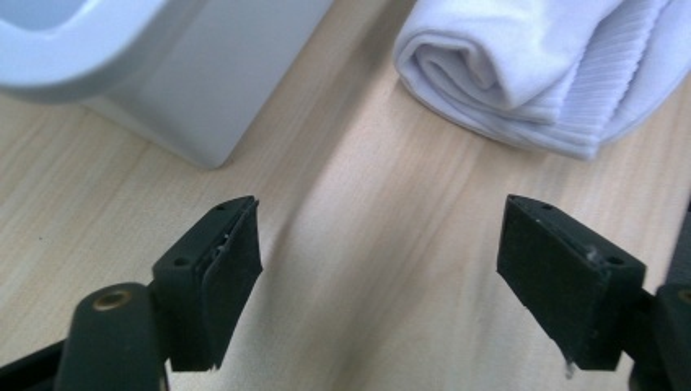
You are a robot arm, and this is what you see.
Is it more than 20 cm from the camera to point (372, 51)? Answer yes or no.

no

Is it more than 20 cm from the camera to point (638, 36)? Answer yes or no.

no

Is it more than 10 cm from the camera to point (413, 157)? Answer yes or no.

yes

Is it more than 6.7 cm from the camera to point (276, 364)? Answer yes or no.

yes

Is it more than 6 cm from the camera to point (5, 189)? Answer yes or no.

yes

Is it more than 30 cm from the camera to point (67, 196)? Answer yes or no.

no

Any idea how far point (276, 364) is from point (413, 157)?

8.8 cm

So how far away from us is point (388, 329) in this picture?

12.1 cm

